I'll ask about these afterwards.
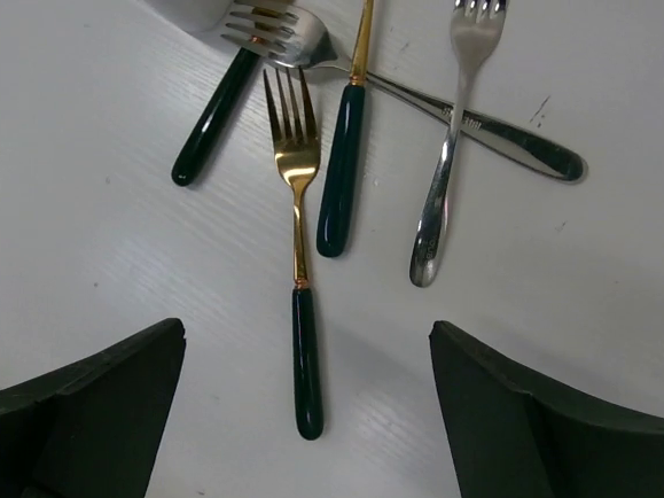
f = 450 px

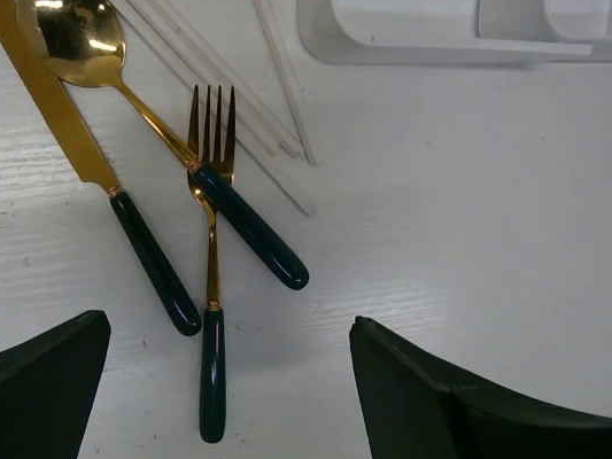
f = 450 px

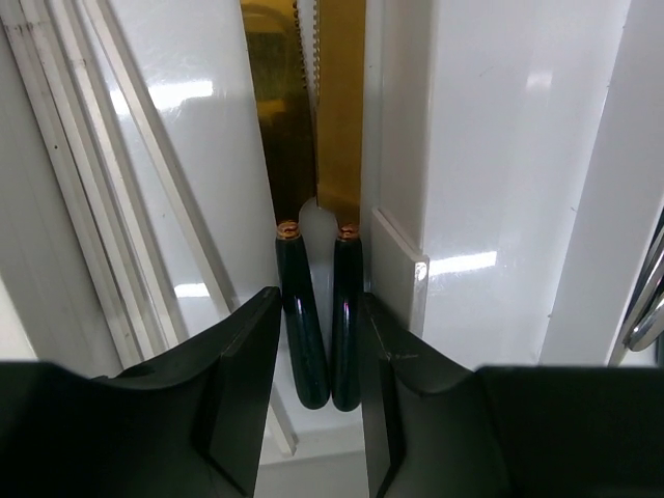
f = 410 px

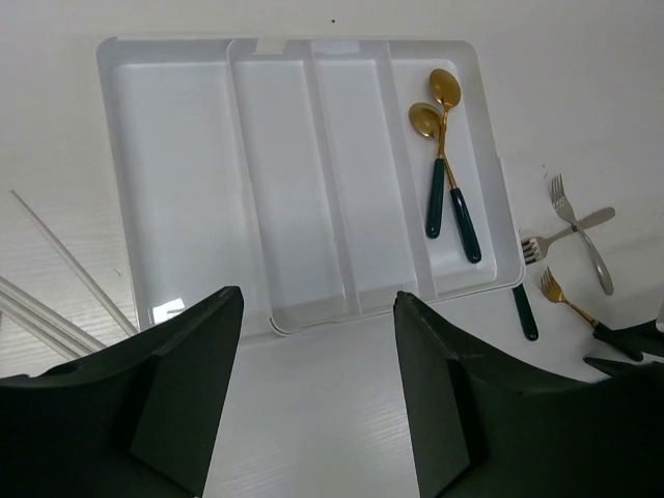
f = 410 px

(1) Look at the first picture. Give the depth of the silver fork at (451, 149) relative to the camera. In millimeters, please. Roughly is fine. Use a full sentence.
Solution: The scene depth at the silver fork at (451, 149) is 213 mm.
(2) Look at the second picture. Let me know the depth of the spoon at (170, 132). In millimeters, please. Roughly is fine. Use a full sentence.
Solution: In camera coordinates, the spoon at (170, 132) has a depth of 218 mm.
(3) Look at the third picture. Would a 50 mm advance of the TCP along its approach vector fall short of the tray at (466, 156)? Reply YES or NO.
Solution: NO
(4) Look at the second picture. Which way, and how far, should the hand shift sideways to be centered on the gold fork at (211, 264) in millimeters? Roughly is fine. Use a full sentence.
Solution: Centering the tool tip on the gold fork at (211, 264) calls for a sideways translation of 12 mm left.
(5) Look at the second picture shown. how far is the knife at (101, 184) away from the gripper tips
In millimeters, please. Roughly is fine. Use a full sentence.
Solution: Measured at the fingertips, my distance to the knife at (101, 184) is 109 mm.
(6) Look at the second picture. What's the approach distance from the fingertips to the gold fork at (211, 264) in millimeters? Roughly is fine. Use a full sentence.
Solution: Along the gripper's pointing direction, the gold fork at (211, 264) lies ahead of the fingertips by 72 mm.
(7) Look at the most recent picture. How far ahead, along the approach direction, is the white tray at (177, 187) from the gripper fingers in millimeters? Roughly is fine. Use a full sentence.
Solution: The fingertips would draw level with the white tray at (177, 187) after a forward move of 196 mm.
